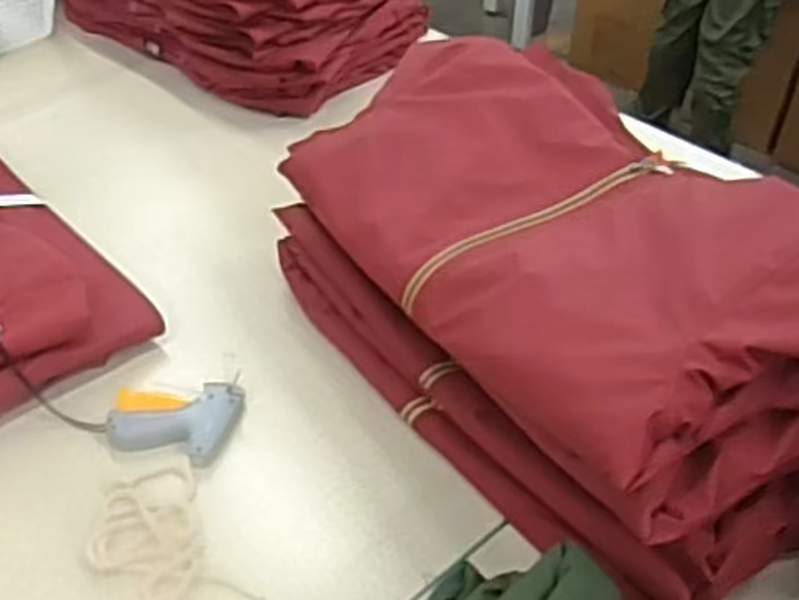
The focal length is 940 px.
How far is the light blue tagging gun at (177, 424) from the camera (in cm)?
92.0
